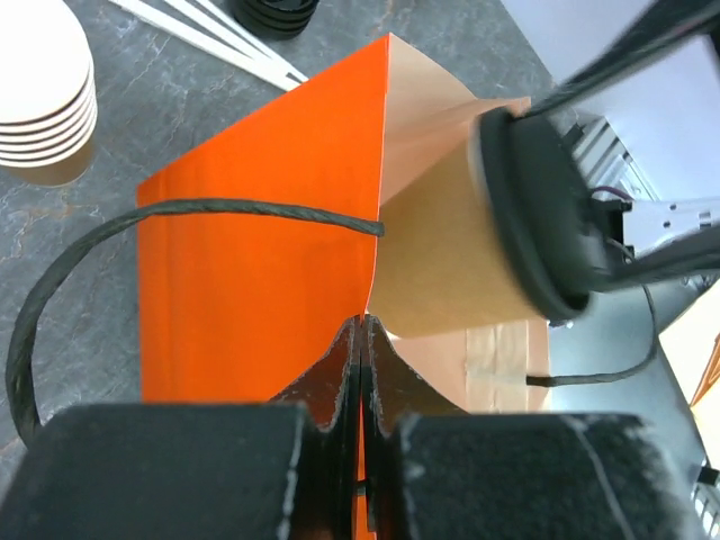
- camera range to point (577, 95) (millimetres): 161
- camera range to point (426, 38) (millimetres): 568
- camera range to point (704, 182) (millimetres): 681
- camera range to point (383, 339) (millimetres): 121
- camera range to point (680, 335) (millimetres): 700
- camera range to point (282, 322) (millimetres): 180
